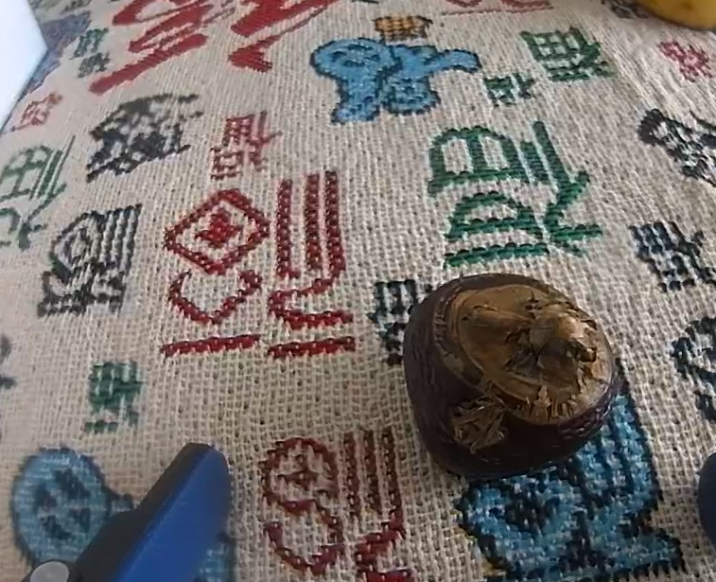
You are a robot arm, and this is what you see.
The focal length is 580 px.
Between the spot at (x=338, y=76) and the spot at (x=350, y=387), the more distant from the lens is the spot at (x=338, y=76).
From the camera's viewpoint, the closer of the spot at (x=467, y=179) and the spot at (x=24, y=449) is the spot at (x=24, y=449).
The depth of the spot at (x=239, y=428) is 12.4 cm.
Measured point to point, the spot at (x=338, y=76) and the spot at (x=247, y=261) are 8.5 cm apart.
